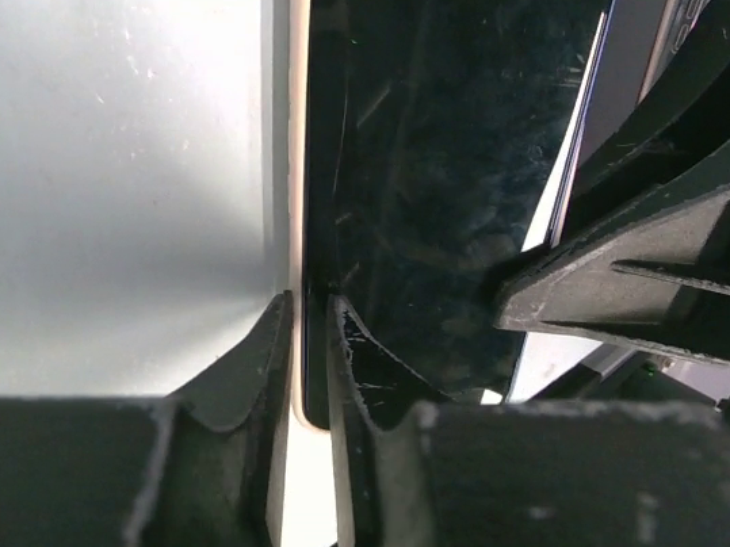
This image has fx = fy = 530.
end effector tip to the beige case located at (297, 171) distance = 3.9 centimeters
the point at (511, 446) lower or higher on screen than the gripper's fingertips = lower
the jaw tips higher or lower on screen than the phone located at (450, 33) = lower
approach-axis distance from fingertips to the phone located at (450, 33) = 3.5 centimeters
